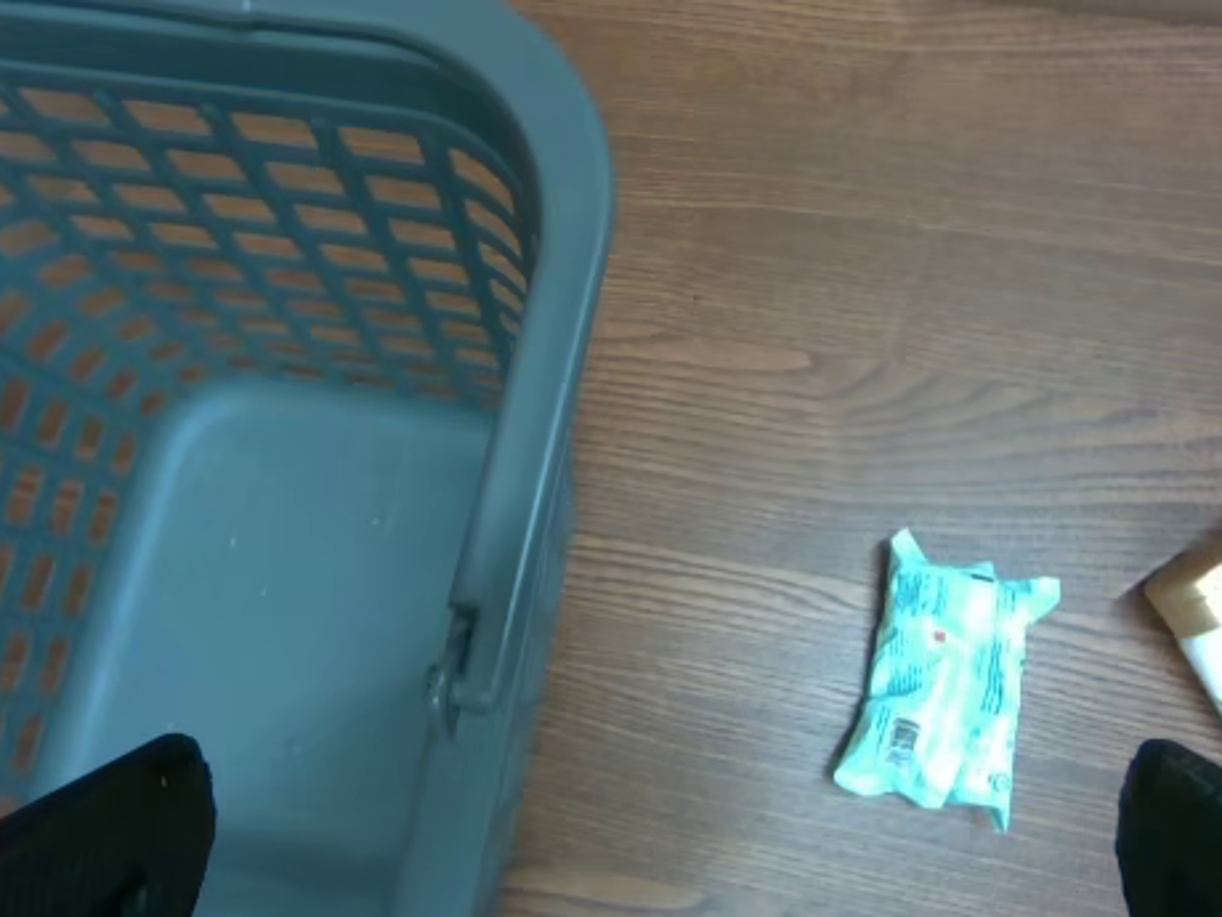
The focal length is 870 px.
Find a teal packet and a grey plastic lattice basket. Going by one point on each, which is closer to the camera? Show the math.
Teal packet: pixel (931, 748), depth: about 39.8 cm
Grey plastic lattice basket: pixel (205, 235), depth: about 32.7 cm
Comparison: 32.7 < 39.8
Answer: grey plastic lattice basket
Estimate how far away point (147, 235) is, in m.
0.334
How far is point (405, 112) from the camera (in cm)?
23.8
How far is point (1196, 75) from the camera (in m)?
0.514
